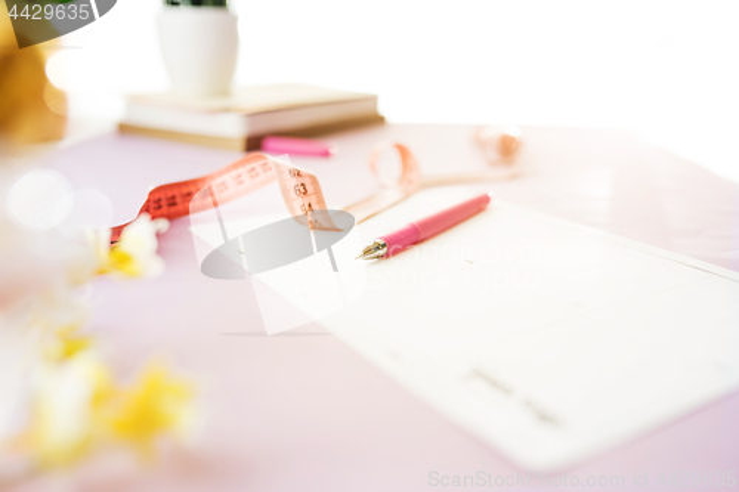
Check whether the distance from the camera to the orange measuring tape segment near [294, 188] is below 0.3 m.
no
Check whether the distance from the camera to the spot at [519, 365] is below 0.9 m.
yes
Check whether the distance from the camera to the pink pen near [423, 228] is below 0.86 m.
yes
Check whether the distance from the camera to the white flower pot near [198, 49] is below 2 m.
yes
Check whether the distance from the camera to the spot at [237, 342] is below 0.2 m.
no
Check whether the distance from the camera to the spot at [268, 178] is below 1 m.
yes
